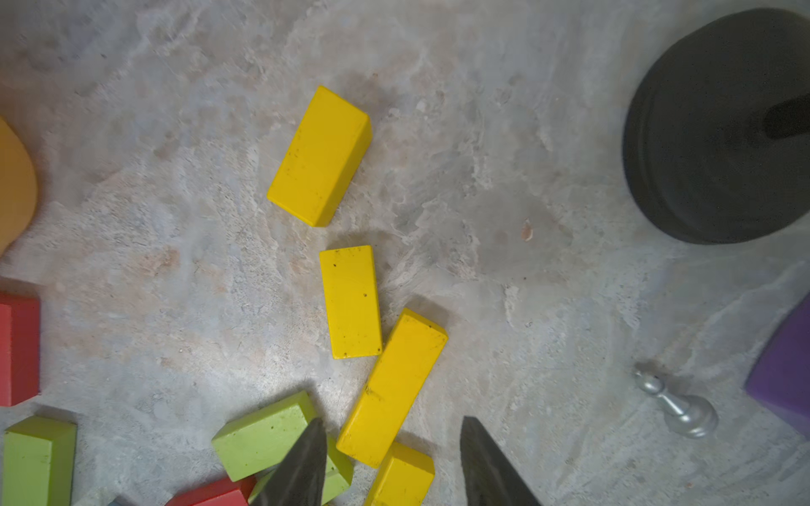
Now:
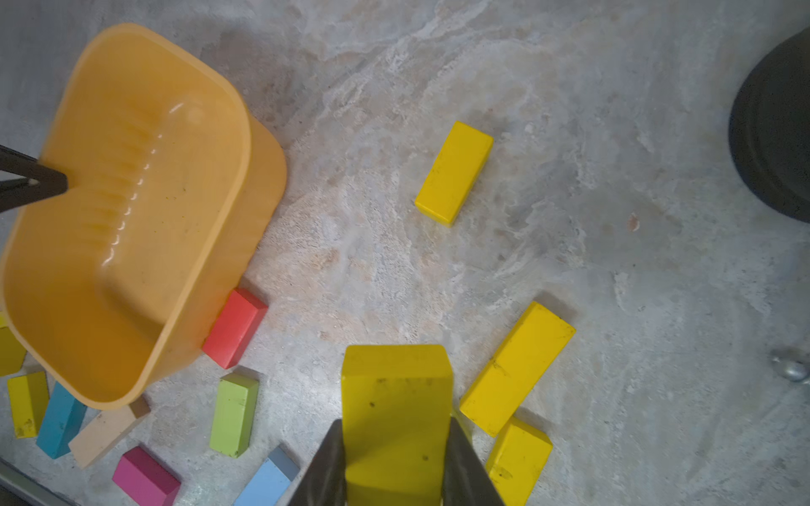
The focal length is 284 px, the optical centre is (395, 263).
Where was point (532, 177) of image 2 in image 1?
[424, 169]
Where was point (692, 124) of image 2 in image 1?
[592, 122]
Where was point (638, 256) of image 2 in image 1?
[530, 268]
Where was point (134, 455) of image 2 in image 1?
out of view
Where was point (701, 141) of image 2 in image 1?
[598, 143]
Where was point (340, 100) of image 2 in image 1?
[165, 31]
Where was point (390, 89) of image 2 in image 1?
[240, 26]
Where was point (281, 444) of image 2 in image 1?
[118, 498]
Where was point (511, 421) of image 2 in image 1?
[392, 452]
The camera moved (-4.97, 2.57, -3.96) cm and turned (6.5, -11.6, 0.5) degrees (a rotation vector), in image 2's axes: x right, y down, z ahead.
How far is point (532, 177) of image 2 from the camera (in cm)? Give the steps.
In image 1: (424, 169)
Lens distortion: small
Corrected for the turn = (424, 169) rotated by (-6.5, 11.6, -0.5) degrees = (482, 200)
Disparity in x = 482 - 532 = -50 px
Pixels from centre = 482 - 395 = 87 px
Depth = (focal length · move right - pixels from centre · move ahead) / disparity = (284 · (-4.97) - 87 · (-3.96)) / (-50) = (-1411.48 - (-344.52)) / (-50) = -1066.96 / (-50) = 21.3 cm
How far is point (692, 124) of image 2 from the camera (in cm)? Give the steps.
In image 1: (592, 122)
Lens distortion: small, but non-square pixels can throw off triangulation
Depth ≈ 18.8 cm
